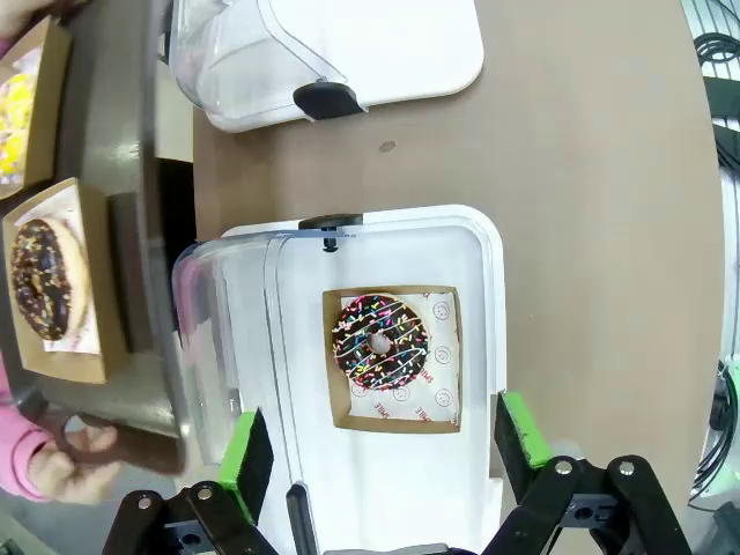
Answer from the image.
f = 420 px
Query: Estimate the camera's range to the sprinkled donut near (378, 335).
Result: around 38.0 cm
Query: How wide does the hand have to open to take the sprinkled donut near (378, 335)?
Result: around 9.0 cm
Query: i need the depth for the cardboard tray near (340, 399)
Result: around 42.0 cm
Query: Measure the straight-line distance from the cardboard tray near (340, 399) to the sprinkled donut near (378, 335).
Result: around 9.1 cm
